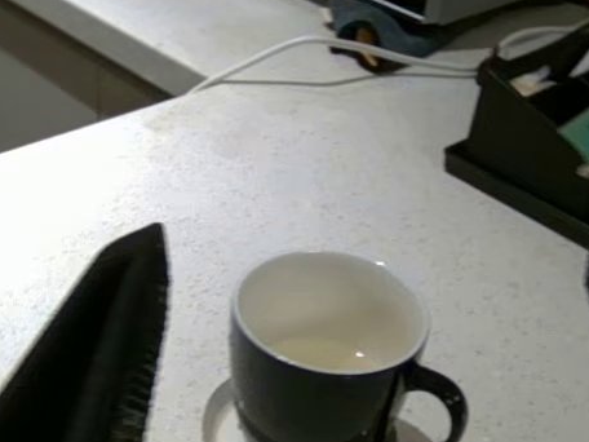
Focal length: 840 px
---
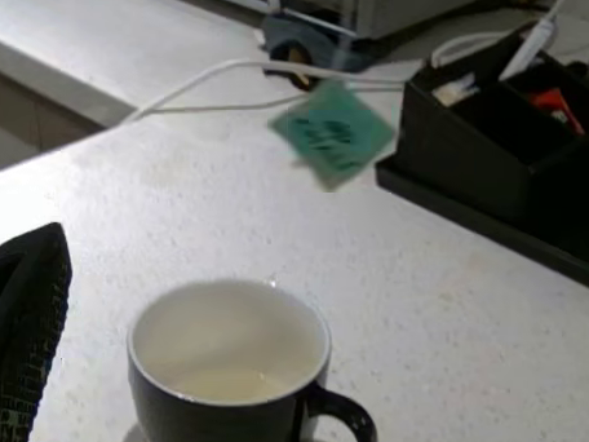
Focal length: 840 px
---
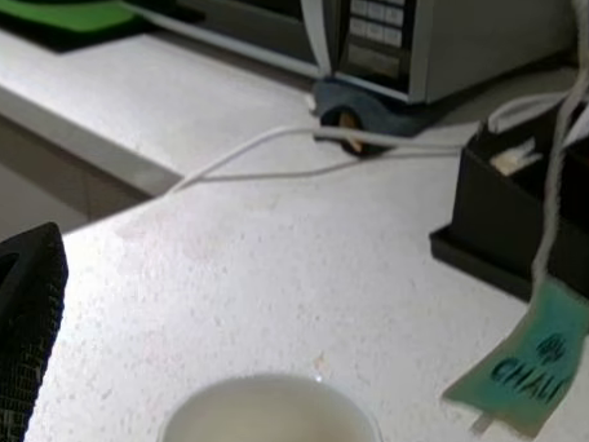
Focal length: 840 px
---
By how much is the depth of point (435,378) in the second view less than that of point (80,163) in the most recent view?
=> 40.9 cm
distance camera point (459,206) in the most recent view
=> About 59.8 cm
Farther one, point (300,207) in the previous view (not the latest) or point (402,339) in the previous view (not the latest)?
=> Point (300,207) in the previous view (not the latest)
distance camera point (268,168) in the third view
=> About 76.7 cm
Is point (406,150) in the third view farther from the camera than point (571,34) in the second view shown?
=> No
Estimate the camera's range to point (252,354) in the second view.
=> About 40.6 cm
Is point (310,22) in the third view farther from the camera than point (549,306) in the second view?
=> Yes
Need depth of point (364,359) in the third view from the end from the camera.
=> About 41.4 cm
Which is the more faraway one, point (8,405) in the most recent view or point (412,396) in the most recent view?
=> Point (412,396) in the most recent view
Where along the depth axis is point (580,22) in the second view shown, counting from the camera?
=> About 102.4 cm
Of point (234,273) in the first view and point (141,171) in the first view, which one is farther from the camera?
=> Point (141,171) in the first view
